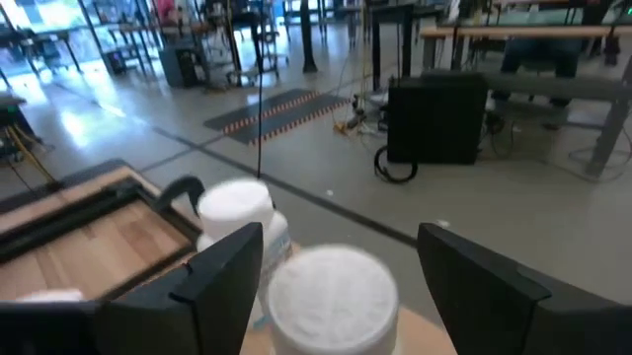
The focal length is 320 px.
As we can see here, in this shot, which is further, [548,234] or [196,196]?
[548,234]

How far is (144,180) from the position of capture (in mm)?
657

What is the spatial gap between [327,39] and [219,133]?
3610 millimetres

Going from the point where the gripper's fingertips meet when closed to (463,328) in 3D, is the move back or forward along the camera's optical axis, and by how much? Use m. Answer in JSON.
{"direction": "back", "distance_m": 0.030}

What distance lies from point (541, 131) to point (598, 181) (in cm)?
78.1

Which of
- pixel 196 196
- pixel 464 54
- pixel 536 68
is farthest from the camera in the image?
pixel 464 54

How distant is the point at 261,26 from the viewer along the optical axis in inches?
191.67

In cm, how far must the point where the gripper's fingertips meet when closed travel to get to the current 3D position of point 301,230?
176.0

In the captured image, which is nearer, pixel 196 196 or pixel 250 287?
pixel 250 287

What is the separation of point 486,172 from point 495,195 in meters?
0.289

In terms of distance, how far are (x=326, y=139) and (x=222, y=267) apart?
2.860 metres

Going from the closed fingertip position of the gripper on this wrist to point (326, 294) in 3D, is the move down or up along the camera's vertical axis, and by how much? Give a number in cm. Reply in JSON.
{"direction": "down", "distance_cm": 1.9}

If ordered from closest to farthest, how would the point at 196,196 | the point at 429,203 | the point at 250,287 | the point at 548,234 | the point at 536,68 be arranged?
the point at 250,287 < the point at 196,196 < the point at 548,234 < the point at 429,203 < the point at 536,68

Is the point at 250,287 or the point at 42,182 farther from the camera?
the point at 42,182

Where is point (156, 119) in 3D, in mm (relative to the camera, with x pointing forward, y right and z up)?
(3802, -1872, 728)

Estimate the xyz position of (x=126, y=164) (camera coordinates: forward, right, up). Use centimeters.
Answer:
(282.7, -165.7, 14.7)

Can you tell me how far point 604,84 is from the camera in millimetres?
1904

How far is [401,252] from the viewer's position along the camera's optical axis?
1.607 m

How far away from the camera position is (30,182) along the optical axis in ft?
8.710

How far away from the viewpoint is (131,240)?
0.524 meters

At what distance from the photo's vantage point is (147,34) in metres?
5.079

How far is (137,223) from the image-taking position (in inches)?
22.17

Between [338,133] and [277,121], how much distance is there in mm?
753

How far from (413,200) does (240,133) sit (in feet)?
6.331

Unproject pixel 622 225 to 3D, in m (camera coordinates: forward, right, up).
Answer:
(1.630, 1.590, -0.229)

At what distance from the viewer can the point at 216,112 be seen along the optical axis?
3.825 meters

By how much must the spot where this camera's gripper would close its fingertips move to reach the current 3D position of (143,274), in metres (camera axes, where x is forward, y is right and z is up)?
(0.344, -0.252, -0.115)
